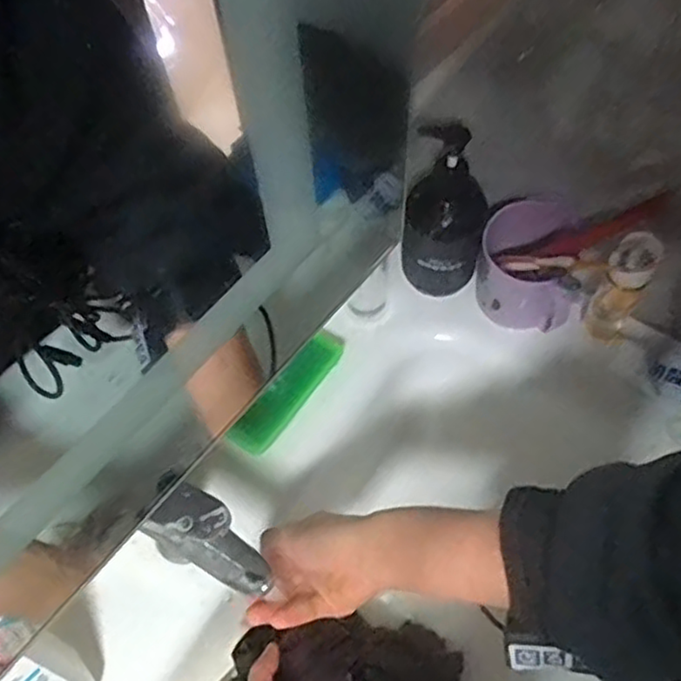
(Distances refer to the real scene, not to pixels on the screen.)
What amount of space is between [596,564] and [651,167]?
1.120ft

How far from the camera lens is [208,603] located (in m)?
0.590

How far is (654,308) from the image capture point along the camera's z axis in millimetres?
637

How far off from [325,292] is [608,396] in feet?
0.988

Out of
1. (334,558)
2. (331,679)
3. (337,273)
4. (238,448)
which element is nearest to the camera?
(334,558)

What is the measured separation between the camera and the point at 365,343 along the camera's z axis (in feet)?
2.297

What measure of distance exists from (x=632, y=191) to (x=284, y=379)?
0.345m

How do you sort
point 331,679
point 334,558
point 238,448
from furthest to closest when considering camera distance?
point 238,448 → point 331,679 → point 334,558

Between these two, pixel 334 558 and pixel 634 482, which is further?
pixel 334 558

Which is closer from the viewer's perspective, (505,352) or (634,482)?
(634,482)

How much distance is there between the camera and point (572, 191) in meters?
0.631

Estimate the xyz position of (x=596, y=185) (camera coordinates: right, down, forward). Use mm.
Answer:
(225, -136, 611)

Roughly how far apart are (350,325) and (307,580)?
0.266 meters

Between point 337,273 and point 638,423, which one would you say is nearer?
point 638,423

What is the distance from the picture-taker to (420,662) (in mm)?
639

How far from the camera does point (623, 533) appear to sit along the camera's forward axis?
369mm

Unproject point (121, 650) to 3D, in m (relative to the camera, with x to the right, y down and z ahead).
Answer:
(-0.182, 0.258, 0.579)

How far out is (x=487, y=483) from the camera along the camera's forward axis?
707 mm

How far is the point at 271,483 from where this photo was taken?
0.625m

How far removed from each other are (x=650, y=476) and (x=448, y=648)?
0.355 meters

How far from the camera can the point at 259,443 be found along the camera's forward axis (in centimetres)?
62.5

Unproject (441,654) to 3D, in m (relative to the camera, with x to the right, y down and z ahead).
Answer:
(0.094, 0.293, 0.649)

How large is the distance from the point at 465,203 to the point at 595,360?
19.3 centimetres
